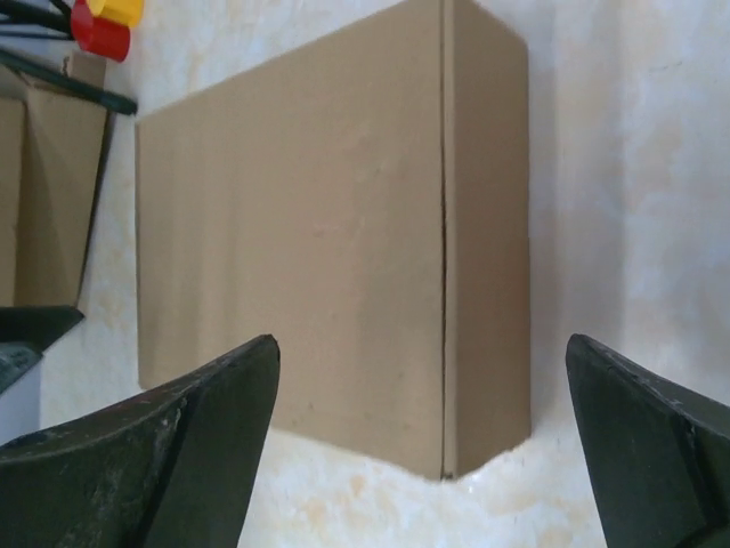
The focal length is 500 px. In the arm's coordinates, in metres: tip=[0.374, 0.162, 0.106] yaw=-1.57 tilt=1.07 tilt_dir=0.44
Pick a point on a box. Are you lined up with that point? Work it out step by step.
Box: at (333, 176)
Spot straight below the gripper: (549, 332)
Error right in the picture ~ -0.072 m
Error up in the picture ~ 0.068 m
Picture right, in the arm's axes = (cos(yaw), sin(yaw)) = (cos(-1.57), sin(-1.57)) = (0.001, -1.000)
Picture up, in the arm's axes = (-sin(yaw), cos(yaw)) = (1.000, 0.001)
Move = error right * picture right + error up * picture up = -0.072 * (0.001, -1.000) + 0.068 * (1.000, 0.001) = (0.068, 0.072) m
New position = tip + move = (0.374, 0.162) + (0.068, 0.072) = (0.442, 0.234) m
Length of the move = sqrt(0.068**2 + 0.072**2) = 0.099 m
Lined up (within 0.02 m)? 0.099 >= 0.02, so no
